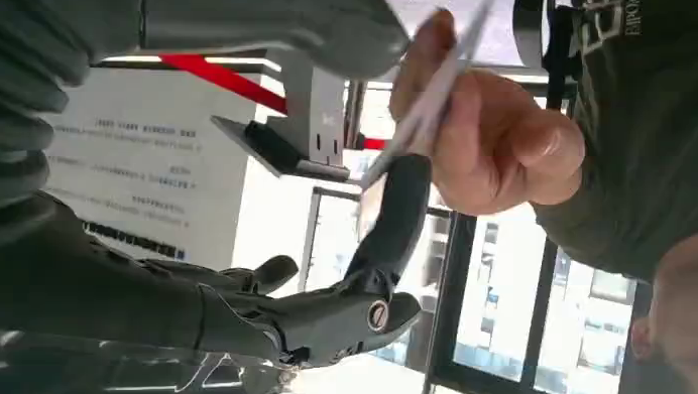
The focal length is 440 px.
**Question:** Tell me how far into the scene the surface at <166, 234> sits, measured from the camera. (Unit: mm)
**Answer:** 3149

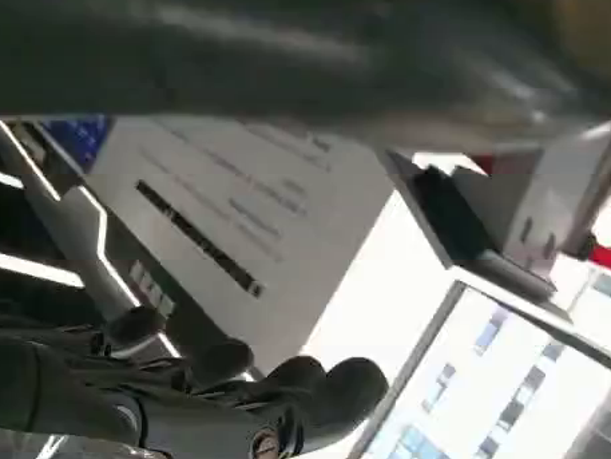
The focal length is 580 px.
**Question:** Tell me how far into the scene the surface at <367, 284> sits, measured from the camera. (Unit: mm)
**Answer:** 3036

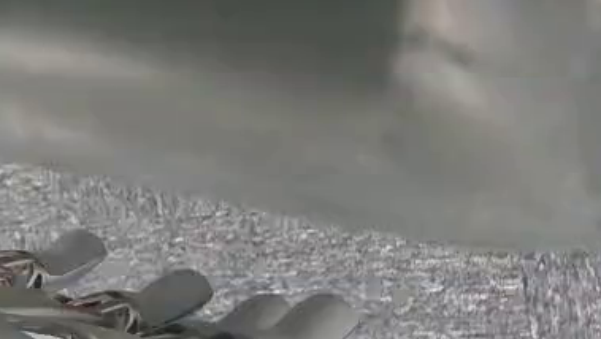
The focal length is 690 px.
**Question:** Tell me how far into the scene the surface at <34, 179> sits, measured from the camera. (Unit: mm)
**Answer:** 743

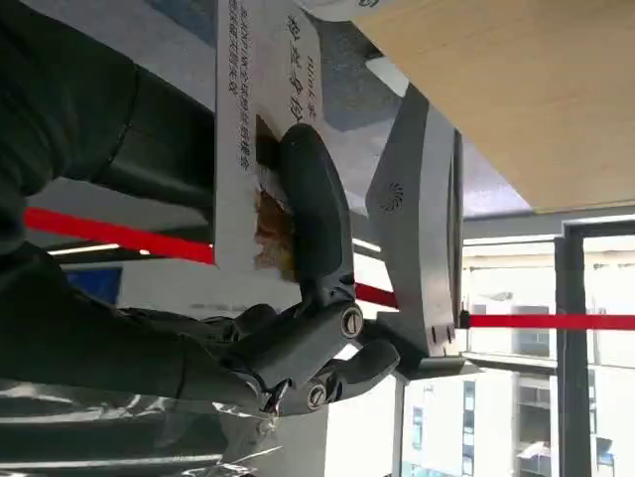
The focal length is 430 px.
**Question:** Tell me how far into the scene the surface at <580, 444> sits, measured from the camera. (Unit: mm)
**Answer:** 2731

